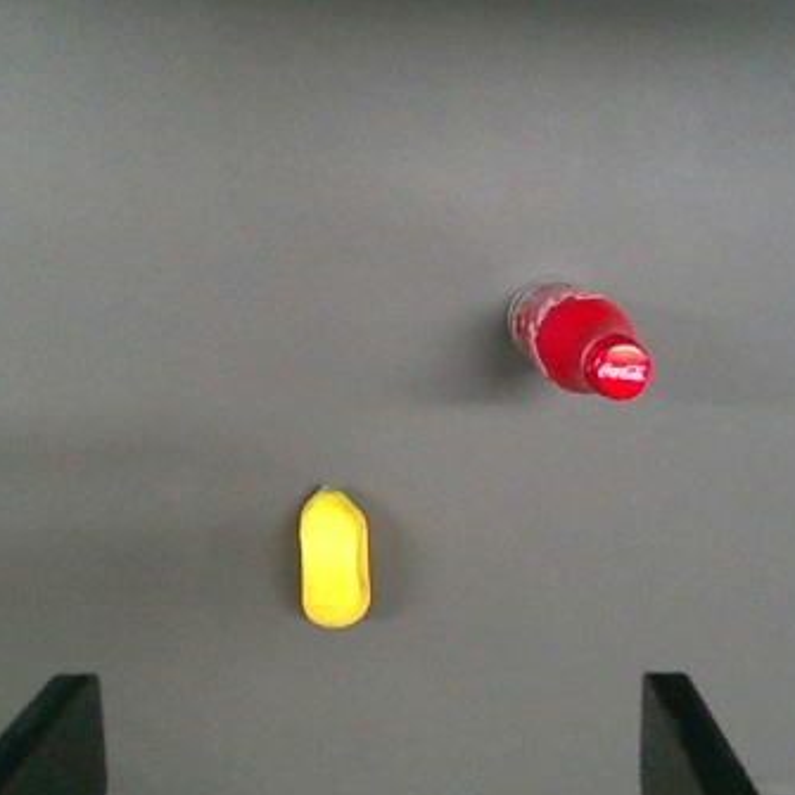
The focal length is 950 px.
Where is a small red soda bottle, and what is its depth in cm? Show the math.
Position in the image: (582, 345)
Opposite edges: (545, 376), (615, 306)
Apparent size = √((615 − 545)² + (376 − 306)²) = 99 px
Real size ≈ 5.2 cm
Distance from the camera = focal length × real size / apparent size = 950 × 5.2 / 99 = 49.9 cm
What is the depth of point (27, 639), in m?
0.63
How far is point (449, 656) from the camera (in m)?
0.64
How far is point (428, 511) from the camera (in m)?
0.62
